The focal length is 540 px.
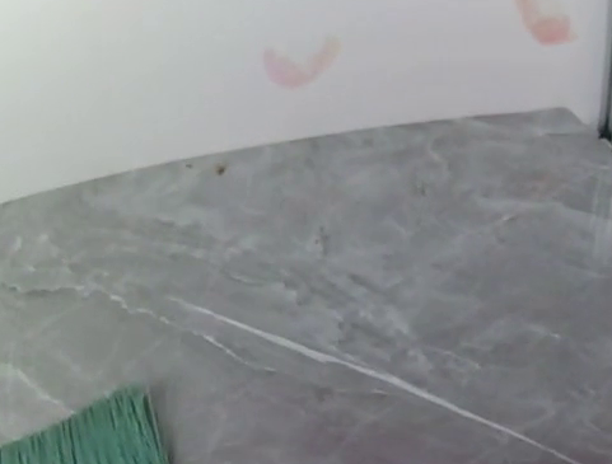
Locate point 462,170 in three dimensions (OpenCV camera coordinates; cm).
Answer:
(12.0, -4.8, 40.3)

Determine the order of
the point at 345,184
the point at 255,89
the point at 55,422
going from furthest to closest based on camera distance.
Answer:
1. the point at 255,89
2. the point at 345,184
3. the point at 55,422

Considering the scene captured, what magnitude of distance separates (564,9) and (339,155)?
253 mm

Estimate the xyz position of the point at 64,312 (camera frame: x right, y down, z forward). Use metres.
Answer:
(-0.171, 0.052, 0.342)

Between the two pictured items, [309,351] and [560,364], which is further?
[309,351]

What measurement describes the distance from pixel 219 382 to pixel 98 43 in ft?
1.10

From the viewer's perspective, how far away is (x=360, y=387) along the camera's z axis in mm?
252

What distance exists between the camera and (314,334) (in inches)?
11.27

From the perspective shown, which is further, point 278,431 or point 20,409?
point 20,409

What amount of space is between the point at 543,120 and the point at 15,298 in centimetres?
48.5

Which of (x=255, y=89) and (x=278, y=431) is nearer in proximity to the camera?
(x=278, y=431)

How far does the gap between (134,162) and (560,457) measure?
447 millimetres

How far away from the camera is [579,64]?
17.82 inches

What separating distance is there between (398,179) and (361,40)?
5.42 inches

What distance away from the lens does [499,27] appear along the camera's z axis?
17.26 inches

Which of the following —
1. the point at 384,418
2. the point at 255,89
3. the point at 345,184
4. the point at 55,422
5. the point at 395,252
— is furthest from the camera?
the point at 255,89

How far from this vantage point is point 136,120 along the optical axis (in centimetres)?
48.3

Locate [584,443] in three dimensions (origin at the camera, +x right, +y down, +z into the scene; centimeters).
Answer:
(11.9, 9.2, 19.8)

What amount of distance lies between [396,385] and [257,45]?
1.060 feet

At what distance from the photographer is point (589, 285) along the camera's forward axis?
0.28 meters

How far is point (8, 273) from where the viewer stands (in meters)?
0.40

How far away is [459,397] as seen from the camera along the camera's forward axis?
235mm

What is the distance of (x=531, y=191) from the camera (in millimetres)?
367
